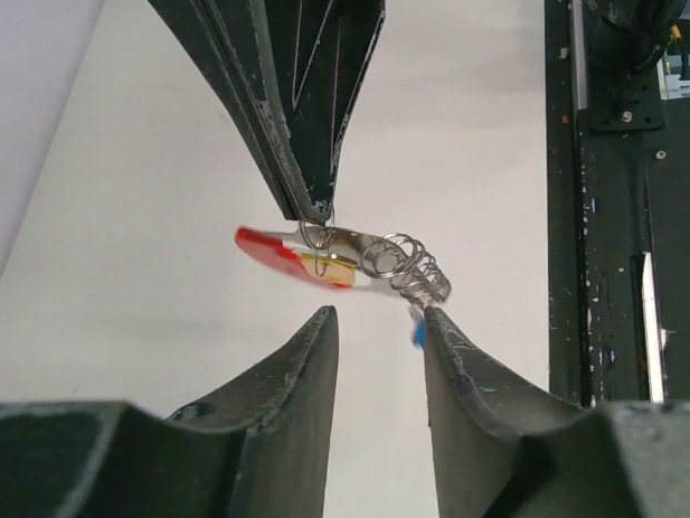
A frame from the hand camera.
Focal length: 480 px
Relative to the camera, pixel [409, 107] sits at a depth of 0.57 m.
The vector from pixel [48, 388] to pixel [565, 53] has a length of 0.73 m.
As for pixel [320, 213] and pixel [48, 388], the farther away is pixel [48, 388].
